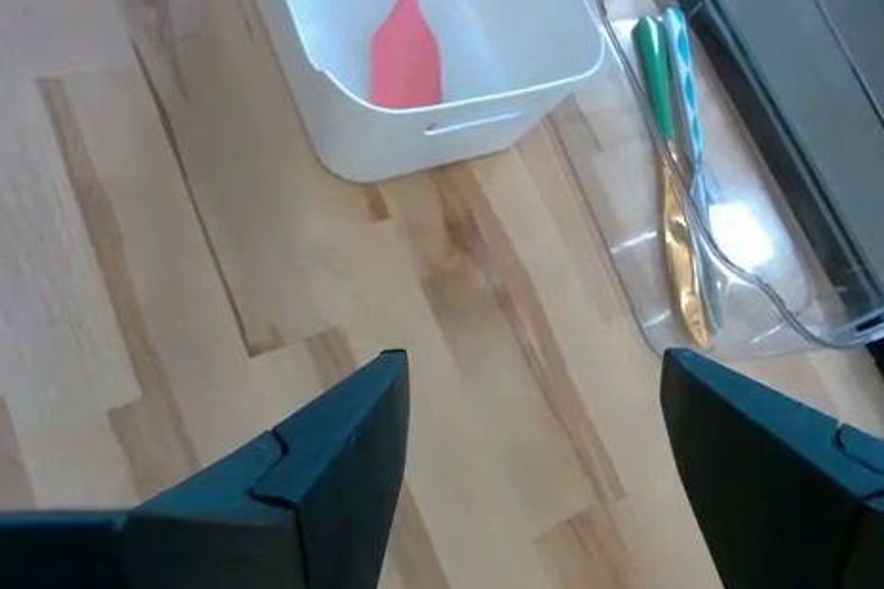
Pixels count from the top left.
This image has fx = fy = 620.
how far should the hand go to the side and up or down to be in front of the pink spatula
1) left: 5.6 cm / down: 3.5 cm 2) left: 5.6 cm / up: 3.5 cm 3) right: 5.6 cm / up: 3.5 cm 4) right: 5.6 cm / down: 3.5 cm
2) left: 5.6 cm / up: 3.5 cm
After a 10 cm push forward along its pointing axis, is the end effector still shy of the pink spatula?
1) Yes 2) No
1) Yes
